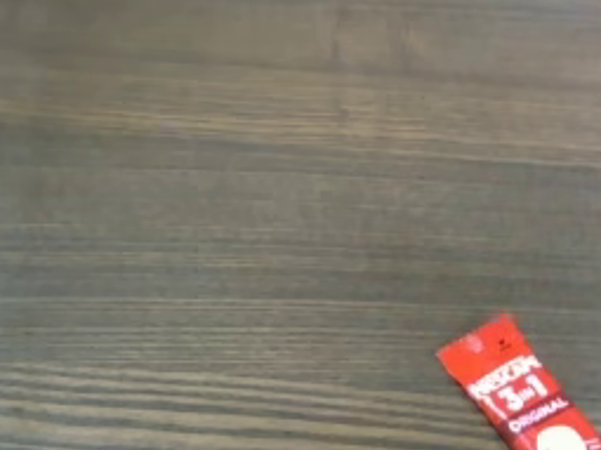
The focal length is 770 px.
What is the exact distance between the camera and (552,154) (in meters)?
0.380

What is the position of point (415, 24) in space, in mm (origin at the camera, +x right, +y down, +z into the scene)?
(58, -104, 423)

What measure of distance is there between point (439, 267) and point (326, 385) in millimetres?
76

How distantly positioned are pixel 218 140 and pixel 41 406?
148 mm

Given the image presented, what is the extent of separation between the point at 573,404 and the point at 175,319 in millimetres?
155

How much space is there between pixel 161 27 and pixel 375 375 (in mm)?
210

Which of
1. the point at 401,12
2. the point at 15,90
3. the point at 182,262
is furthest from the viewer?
the point at 401,12

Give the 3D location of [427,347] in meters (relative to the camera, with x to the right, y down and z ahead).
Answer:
(0.048, 0.048, 0.303)

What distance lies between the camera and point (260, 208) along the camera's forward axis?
33.0 cm

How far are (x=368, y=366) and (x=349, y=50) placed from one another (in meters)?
0.179

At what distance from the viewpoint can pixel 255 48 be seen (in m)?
0.391

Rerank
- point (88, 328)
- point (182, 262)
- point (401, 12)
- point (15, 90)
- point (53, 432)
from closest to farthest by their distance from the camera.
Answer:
point (53, 432), point (88, 328), point (182, 262), point (15, 90), point (401, 12)

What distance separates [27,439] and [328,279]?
13.3 cm

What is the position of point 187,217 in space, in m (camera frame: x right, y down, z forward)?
(-0.048, -0.003, 0.320)

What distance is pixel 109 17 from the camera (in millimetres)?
389

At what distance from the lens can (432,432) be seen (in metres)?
0.281

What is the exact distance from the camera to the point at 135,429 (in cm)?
26.0

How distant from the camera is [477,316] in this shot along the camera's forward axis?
31.6cm

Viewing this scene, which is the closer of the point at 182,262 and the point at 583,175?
the point at 182,262

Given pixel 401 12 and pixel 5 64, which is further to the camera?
pixel 401 12

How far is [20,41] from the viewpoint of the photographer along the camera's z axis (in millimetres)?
368

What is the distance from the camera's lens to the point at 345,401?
0.282 meters

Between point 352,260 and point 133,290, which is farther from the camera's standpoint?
point 352,260
